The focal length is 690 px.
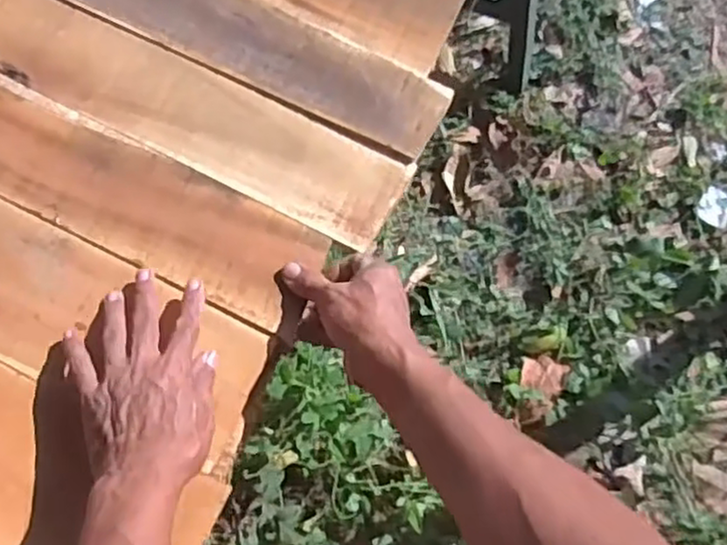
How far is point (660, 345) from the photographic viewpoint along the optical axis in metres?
1.425

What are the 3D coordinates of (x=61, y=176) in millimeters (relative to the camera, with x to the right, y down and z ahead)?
(-269, -85, 579)

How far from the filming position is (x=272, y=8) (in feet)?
2.169

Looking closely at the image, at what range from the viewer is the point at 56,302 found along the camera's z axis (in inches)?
21.82

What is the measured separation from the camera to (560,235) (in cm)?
147.0

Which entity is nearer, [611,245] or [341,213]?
[341,213]

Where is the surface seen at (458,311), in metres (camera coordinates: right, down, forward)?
(0.171, 0.070, 1.394)

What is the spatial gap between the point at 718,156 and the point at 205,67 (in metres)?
1.318

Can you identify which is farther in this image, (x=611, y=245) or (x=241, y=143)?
(x=611, y=245)

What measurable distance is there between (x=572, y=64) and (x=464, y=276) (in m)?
0.596

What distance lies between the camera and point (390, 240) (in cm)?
141.8

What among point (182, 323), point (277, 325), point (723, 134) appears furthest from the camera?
point (723, 134)

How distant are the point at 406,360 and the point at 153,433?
0.586ft

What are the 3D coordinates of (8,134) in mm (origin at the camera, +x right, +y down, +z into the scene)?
(-325, -126, 584)

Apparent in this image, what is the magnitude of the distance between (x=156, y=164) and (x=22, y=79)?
16.3 cm

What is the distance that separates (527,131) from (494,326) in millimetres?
434

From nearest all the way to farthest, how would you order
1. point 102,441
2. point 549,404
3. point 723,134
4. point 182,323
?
point 102,441 → point 182,323 → point 549,404 → point 723,134

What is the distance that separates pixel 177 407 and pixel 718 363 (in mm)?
1220

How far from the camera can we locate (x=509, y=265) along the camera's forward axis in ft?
4.752

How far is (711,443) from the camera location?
1.384m

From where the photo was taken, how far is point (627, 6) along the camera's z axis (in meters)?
1.763

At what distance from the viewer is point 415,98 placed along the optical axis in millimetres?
652

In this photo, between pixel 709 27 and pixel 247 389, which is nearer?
pixel 247 389
